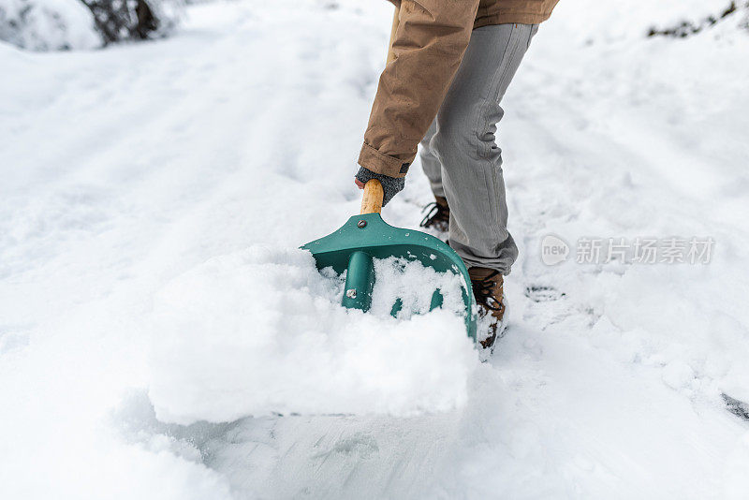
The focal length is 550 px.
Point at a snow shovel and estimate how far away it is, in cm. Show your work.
Position in the image: (386, 244)
Endpoints: (309, 242), (472, 291)
Span in the image = √((472 − 309)² + (291 − 242)²) = 170 px
Actual span ≈ 37.5 cm
Depth = focal length × actual span ÷ span in the image = 550 × 37.5 ÷ 170 = 121.3 cm
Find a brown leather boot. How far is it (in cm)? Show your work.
Position in the image: (489, 301)
Endpoints: (484, 268), (493, 344)
Span in the image = √((493 − 484)² + (344 − 268)²) = 77 px
Actual span ≈ 20.4 cm
Depth = focal length × actual span ÷ span in the image = 550 × 20.4 ÷ 77 = 145.7 cm
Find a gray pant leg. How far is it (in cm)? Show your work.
Position in the image: (478, 146)
Endpoints: (471, 266), (486, 26)
Span in the image = √((486 − 471)² + (266 − 26)²) = 240 px
Actual span ≈ 58.5 cm
Depth = focal length × actual span ÷ span in the image = 550 × 58.5 ÷ 240 = 134.1 cm
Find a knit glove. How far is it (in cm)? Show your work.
Position in the image: (384, 181)
Endpoints: (358, 171), (402, 190)
Span in the image = √((402 − 358)² + (190 − 171)²) = 48 px
Actual span ≈ 11.0 cm
Depth = focal length × actual span ÷ span in the image = 550 × 11.0 ÷ 48 = 126.0 cm
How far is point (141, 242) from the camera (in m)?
1.71
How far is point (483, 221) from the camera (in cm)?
140.0
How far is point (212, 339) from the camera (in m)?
0.96
